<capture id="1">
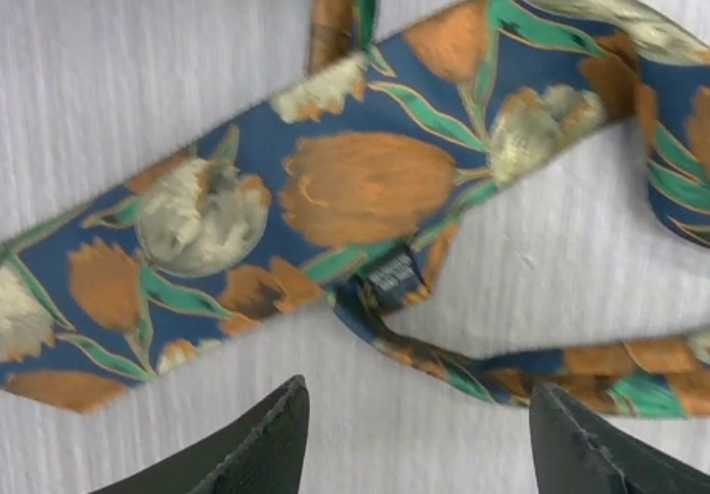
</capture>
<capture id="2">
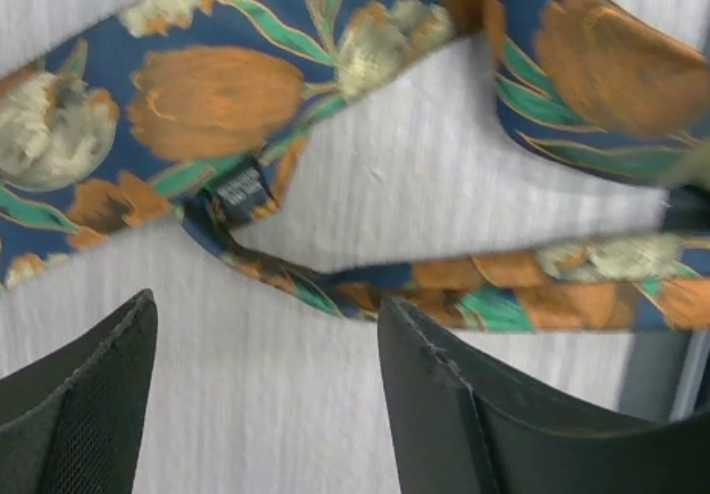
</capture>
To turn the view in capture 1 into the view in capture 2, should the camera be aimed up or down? down
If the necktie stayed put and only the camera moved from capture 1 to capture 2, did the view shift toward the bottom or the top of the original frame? the bottom
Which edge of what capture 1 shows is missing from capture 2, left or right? left
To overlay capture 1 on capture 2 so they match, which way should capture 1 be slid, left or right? left
